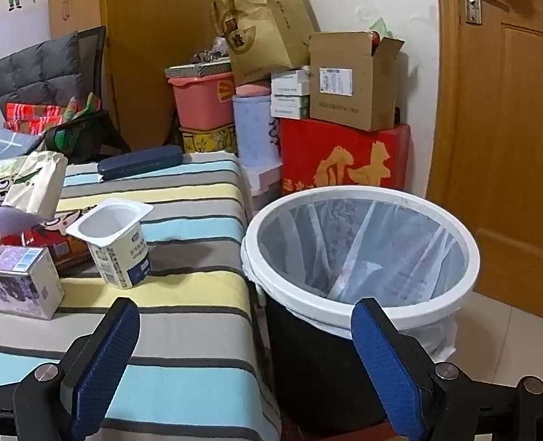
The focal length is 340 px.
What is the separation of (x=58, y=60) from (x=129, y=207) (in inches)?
34.57

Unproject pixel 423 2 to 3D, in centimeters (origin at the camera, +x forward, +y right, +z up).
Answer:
(75.2, 45.8, 62.5)

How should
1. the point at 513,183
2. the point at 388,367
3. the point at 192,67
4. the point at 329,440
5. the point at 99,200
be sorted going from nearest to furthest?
the point at 388,367, the point at 329,440, the point at 99,200, the point at 513,183, the point at 192,67

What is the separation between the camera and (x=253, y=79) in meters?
1.058

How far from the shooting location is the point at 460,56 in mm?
734

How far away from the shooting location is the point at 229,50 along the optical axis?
3.378ft

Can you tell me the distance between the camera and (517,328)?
79.2 centimetres

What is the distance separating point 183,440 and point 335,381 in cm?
18.3

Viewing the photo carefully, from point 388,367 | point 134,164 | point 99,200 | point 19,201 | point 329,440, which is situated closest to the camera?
point 388,367

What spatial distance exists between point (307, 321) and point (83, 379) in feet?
0.680

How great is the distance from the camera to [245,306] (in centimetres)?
25.7

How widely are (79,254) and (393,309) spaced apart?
0.913 feet

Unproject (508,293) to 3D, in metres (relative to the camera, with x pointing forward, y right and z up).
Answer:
(0.871, 0.777, -0.234)

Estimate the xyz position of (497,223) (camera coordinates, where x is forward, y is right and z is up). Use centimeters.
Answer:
(84.0, 68.0, -0.9)

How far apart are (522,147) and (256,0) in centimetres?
86.6

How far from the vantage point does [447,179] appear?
910 mm

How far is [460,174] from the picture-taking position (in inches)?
34.55

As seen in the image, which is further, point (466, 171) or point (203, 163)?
point (466, 171)

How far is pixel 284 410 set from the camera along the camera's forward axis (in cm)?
37.9

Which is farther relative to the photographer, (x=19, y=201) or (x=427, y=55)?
(x=427, y=55)

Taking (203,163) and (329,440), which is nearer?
(329,440)

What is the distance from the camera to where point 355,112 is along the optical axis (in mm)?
870

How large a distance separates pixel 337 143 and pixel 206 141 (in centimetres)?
50.1
